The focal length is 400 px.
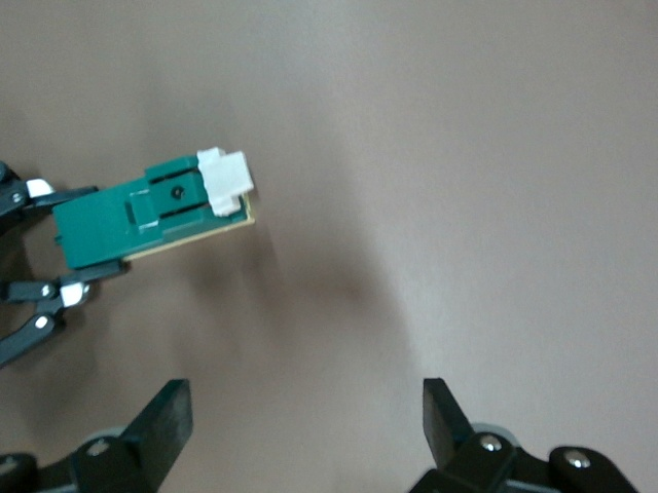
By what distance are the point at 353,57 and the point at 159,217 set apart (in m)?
0.17

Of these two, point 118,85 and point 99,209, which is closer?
point 99,209

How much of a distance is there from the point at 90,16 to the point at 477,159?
0.30 metres

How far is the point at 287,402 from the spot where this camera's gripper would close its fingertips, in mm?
120

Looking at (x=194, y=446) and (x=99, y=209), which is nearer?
(x=99, y=209)

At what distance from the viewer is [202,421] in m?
0.28

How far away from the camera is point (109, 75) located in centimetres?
28.5

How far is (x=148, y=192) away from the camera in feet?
0.81

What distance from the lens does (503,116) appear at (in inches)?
10.68

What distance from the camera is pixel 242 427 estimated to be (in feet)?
0.90

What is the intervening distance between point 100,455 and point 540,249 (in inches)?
10.46

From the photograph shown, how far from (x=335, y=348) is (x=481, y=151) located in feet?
0.55

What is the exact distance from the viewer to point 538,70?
271 millimetres

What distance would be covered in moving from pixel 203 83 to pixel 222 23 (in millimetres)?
46

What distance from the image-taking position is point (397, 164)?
0.27m

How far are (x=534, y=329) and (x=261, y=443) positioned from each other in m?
0.20

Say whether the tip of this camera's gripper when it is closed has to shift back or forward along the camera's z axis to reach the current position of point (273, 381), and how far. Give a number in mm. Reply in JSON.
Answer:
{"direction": "forward", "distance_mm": 109}

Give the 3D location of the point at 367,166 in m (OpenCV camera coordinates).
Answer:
(0.025, -0.056, 0.275)

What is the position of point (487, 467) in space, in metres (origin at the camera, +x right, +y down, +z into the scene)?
(0.038, 0.053, 0.096)

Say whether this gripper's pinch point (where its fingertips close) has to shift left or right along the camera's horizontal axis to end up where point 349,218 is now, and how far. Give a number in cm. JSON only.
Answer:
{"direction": "right", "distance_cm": 2.3}

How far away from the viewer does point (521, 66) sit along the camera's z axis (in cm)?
27.2

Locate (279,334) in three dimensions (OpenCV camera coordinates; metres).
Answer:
(-0.036, 0.059, 0.274)

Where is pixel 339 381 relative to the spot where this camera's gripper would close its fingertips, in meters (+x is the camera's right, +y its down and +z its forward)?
(0.016, 0.031, 0.107)

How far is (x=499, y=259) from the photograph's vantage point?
0.27 metres
